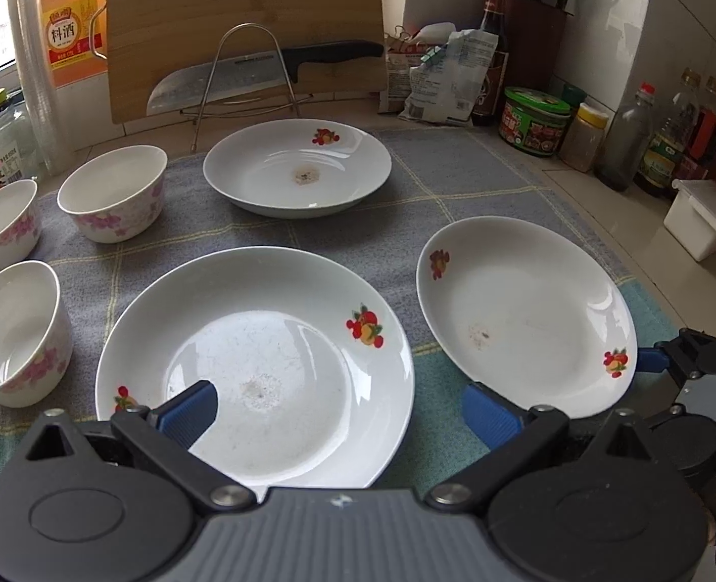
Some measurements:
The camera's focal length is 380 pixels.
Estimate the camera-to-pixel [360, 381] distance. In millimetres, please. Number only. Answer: 216
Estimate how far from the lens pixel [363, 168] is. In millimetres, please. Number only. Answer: 364
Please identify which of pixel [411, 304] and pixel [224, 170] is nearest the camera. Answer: pixel [411, 304]
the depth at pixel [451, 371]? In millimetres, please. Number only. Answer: 236
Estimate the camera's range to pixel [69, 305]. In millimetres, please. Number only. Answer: 235
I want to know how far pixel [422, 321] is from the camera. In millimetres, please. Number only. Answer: 262
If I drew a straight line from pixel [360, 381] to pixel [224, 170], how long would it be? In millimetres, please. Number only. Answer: 249
